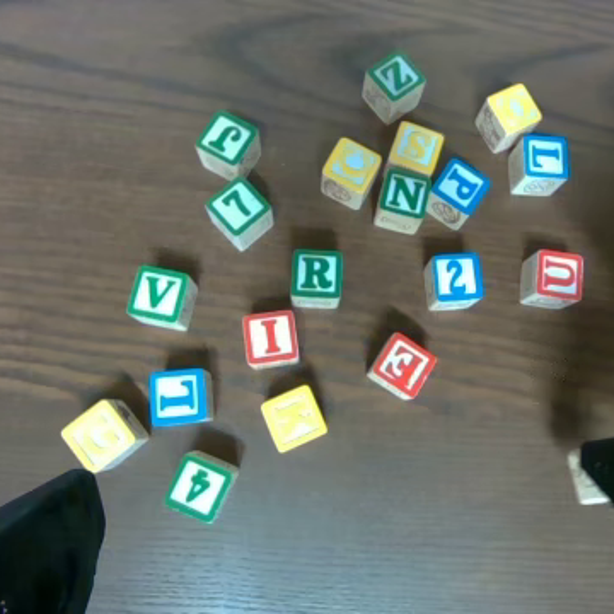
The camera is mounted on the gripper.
Q1. You're trying to reach the yellow block seen at (289, 410). Move left or right? Tell me briefly.
A1. I'd say left.

Q2. Along the direction of approach, how far does the yellow block seen at (289, 410) lie ahead of the tips? Tell me briefly.
A2. 188 millimetres forward.

